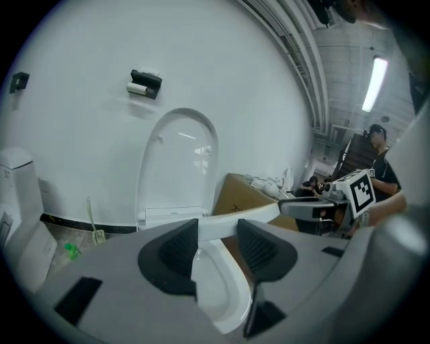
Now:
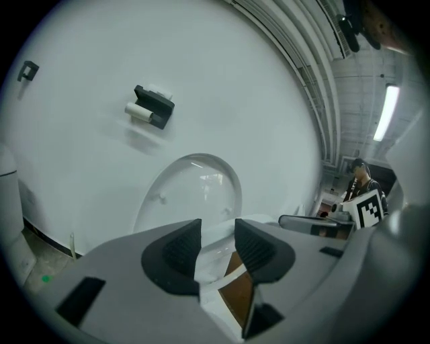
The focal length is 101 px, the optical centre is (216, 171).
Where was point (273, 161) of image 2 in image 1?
[254, 121]
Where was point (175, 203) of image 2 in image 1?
[169, 143]
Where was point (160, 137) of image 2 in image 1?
[153, 105]
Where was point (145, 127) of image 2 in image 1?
[140, 100]
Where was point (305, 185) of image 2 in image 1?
[292, 149]
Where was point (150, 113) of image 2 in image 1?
[145, 87]
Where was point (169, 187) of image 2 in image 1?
[164, 132]
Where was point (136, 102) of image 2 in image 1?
[132, 82]
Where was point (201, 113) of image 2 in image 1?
[183, 83]
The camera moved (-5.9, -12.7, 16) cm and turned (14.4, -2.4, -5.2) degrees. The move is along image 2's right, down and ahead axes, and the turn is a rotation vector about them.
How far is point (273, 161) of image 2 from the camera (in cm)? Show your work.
Match in image 1: (254, 121)
Lens distortion: too large to triangulate
Depth ≈ 83.0 cm
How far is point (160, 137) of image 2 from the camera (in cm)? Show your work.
Match in image 1: (153, 105)
Lens distortion: too large to triangulate
Depth ≈ 40.0 cm
